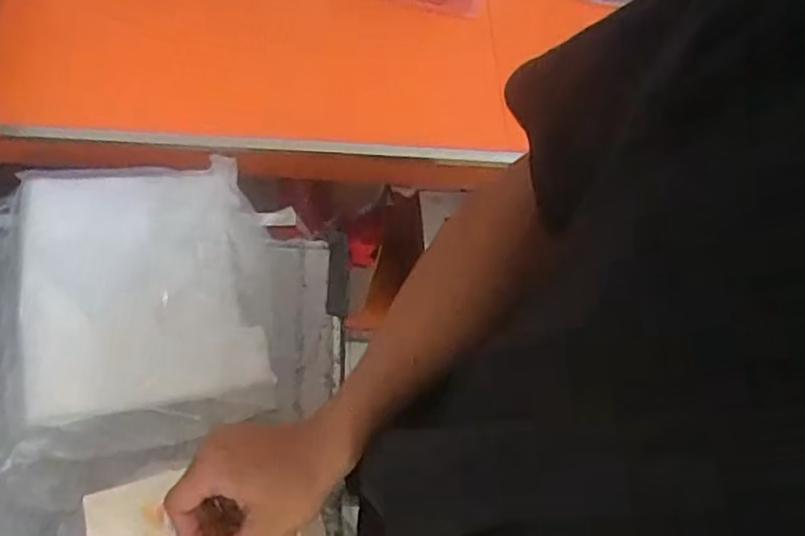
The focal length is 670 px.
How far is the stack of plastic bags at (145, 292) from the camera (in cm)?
64.6
